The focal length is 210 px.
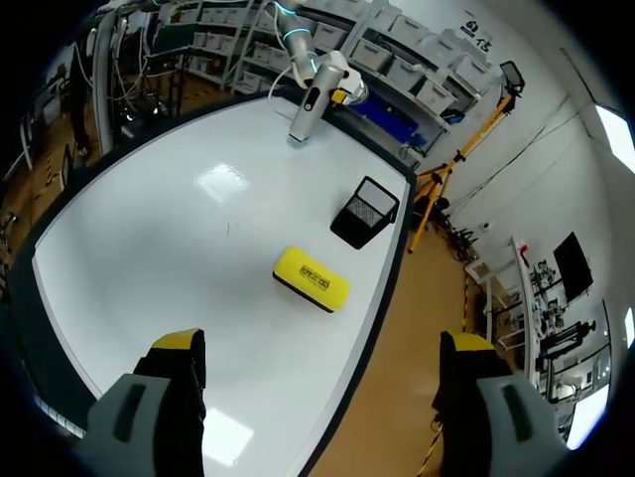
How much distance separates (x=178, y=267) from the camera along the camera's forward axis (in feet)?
0.777

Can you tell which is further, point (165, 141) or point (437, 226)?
point (437, 226)

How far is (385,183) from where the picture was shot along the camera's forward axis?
572mm

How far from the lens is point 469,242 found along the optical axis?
2.358m

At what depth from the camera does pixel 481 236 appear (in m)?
2.246

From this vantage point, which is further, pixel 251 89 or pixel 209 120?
pixel 251 89

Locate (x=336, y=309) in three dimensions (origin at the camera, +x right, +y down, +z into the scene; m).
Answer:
(0.020, 0.096, 0.293)

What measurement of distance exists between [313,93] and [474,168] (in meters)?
2.331

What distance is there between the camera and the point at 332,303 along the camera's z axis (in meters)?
0.292

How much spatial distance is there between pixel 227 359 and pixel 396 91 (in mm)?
2324

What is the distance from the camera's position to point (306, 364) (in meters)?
0.247

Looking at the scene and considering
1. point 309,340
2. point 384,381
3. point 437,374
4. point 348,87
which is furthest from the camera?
point 437,374

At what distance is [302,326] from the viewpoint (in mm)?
275

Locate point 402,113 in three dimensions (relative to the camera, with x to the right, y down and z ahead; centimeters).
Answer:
(78.0, -126.7, 165.8)

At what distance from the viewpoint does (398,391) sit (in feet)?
3.403

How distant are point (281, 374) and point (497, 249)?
309.2 cm

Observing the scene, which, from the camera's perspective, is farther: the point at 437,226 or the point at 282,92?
the point at 437,226

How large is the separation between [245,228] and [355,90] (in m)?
0.412

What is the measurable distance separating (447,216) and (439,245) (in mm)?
595

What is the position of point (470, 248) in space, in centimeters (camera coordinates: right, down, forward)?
(208.9, 7.9, 241.7)

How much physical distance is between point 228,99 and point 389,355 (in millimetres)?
1526

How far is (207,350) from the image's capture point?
0.204 metres

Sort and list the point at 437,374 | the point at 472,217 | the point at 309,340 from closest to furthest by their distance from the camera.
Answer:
the point at 309,340 < the point at 437,374 < the point at 472,217
